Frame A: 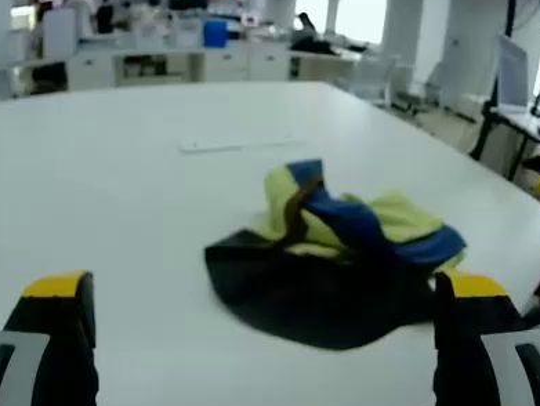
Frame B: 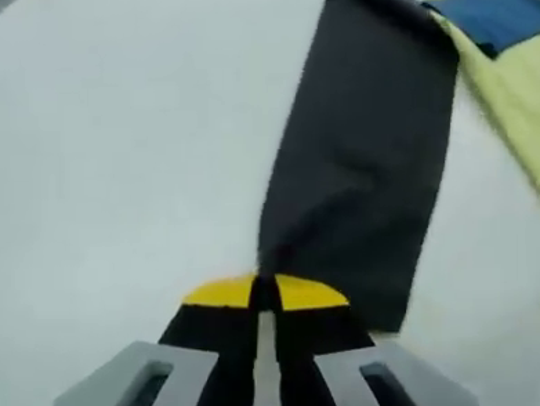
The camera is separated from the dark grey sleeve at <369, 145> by 16.5 cm.
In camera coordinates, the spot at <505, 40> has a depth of 18.9 cm.
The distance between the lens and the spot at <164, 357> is 6.6 cm.
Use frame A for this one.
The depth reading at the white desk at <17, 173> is 43.3 cm.
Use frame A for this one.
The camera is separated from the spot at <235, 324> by 28.0 cm.
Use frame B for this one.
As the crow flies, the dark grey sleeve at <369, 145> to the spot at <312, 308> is 10.9 cm.
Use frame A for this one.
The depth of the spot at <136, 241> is 35.9 cm.
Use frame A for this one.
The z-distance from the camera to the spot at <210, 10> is 497.4 cm.
